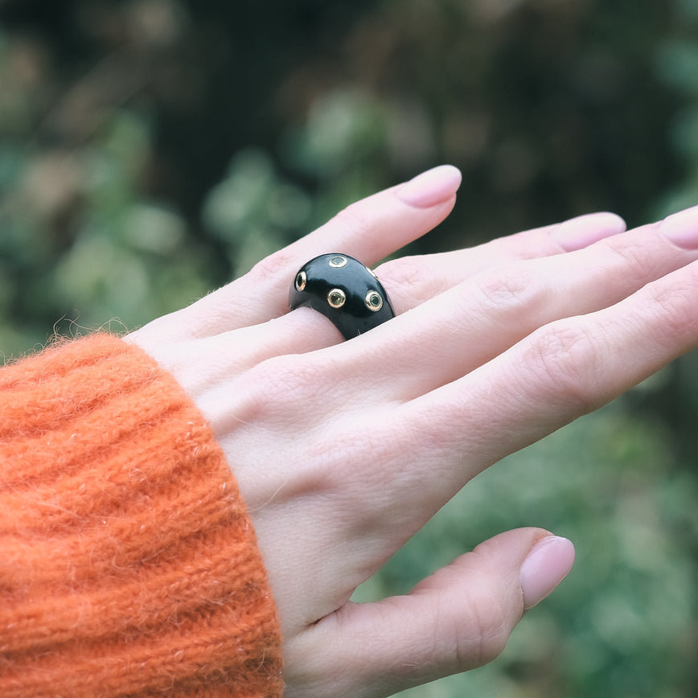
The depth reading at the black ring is 29.0 centimetres.
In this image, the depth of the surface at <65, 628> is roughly 24.6 centimetres.
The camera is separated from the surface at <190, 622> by 25.1 centimetres.
